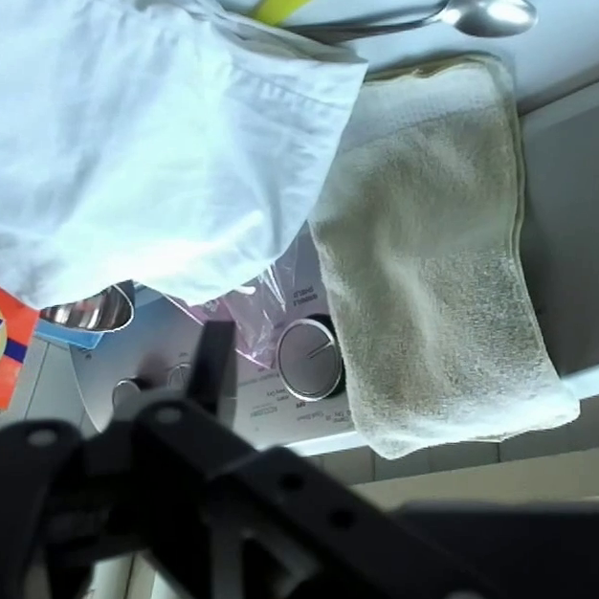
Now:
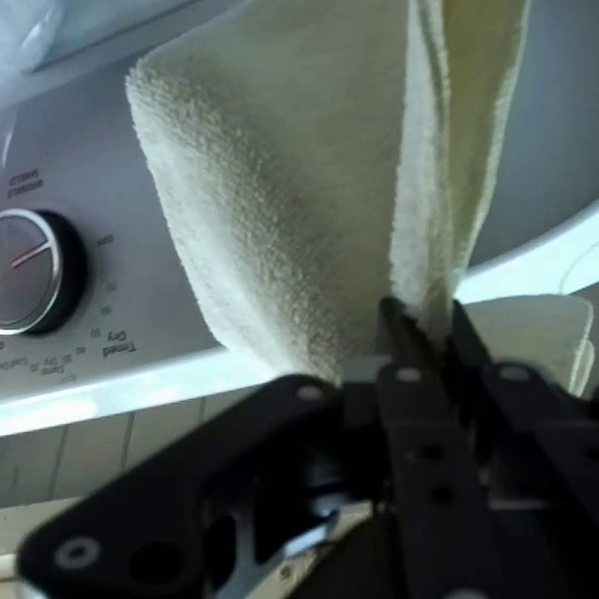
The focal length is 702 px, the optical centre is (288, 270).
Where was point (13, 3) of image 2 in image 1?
[297, 208]
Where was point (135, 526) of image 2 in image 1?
on the gripper
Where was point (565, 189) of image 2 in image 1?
out of view
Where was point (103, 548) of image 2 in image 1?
on the gripper
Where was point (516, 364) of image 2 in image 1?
on the gripper
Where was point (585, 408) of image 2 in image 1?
on the gripper
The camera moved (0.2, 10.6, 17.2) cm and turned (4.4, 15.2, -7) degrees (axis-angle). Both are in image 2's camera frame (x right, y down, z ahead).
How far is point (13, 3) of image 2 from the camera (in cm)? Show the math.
Same point in image 1: (297, 208)
Lens distortion: small
Without the rotation = (297, 208) rotated by (-4.4, -15.2, 7) degrees = (112, 251)
Shift in y = 251 - 3 = 248 px
Pixels from centre = 251 - 270 = -19 px
Depth = (focal length * move down - pixels from centre * move ahead) / shift = (702 * 10.6 - (-19) * 17.2) / 248 = (7441.2 - (-326.8)) / 248 = 7768 / 248 = 31.3 cm
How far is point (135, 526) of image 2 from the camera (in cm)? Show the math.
Same point in image 1: it moves with the camera, so can't triangulate
Estimated depth ≈ 8.9 cm
